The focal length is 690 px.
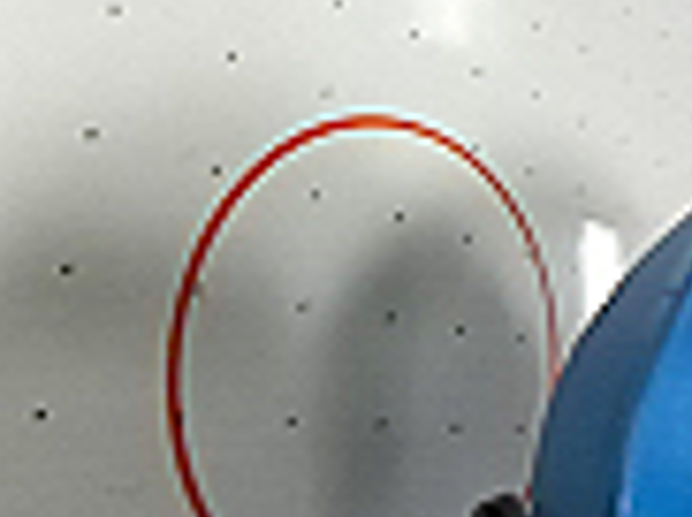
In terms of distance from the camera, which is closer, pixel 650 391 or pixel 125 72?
pixel 650 391

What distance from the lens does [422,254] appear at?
17.9 cm

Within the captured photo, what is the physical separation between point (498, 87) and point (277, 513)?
0.133 m

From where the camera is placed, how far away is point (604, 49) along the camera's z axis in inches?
9.51

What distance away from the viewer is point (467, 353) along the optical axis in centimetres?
18.6

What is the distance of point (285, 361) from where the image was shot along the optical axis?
0.505 feet

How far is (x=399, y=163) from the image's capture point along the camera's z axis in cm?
17.7

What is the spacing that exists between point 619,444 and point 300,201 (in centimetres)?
9.1

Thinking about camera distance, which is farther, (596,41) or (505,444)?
(596,41)

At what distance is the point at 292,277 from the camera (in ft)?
0.513

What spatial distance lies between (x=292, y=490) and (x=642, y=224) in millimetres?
162

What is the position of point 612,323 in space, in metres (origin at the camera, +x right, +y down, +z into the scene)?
(0.043, 0.010, 0.109)

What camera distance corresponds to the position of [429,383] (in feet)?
0.581

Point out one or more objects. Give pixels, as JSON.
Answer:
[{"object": "red ring", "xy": [353, 345]}]

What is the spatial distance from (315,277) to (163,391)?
0.041 m

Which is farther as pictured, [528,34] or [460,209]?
[528,34]

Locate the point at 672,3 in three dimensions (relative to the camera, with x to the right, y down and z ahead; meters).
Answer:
(0.139, -0.108, 0.278)

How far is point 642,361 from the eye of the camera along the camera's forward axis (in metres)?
0.093
